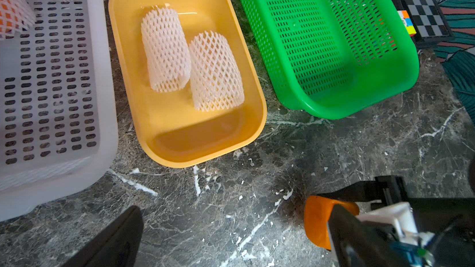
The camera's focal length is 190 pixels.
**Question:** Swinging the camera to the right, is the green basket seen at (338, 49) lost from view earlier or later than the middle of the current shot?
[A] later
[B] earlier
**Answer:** A

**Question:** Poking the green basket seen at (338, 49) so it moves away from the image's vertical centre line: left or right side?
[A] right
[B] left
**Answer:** B

